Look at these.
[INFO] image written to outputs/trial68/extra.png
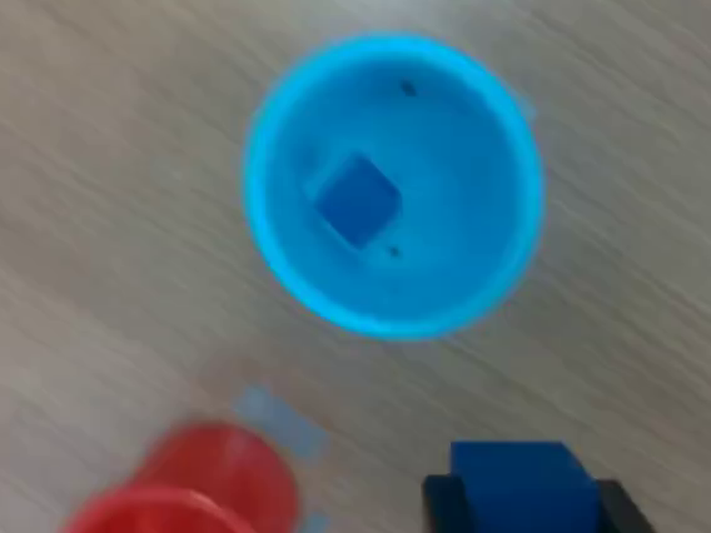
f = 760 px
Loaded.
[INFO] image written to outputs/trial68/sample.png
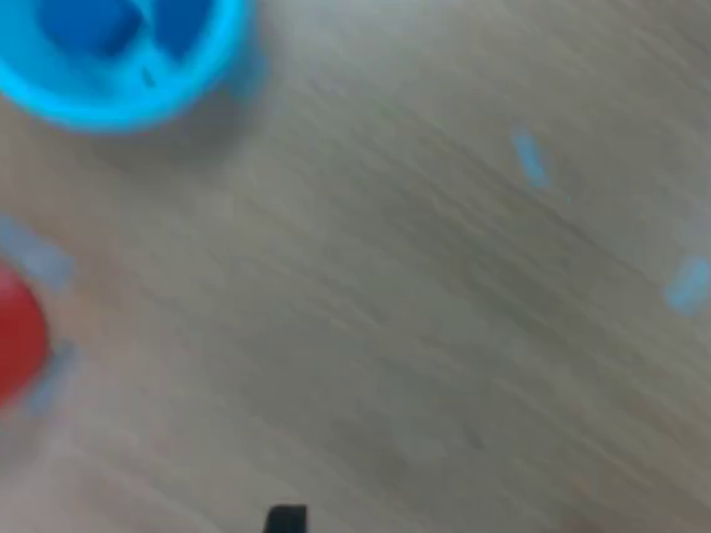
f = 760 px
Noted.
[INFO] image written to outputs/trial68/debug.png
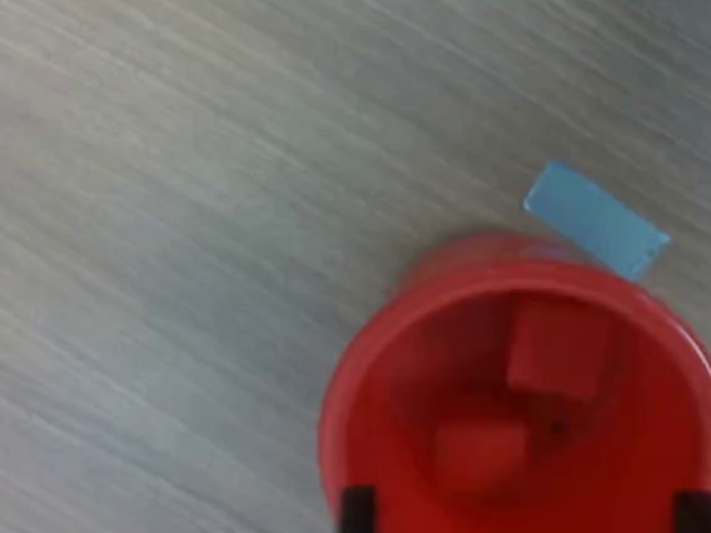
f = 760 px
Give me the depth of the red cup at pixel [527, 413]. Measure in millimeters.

245

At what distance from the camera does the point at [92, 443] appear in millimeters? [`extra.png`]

376

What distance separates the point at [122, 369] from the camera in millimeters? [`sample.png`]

368

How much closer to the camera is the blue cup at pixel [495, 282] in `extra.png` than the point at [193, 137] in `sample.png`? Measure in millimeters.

77

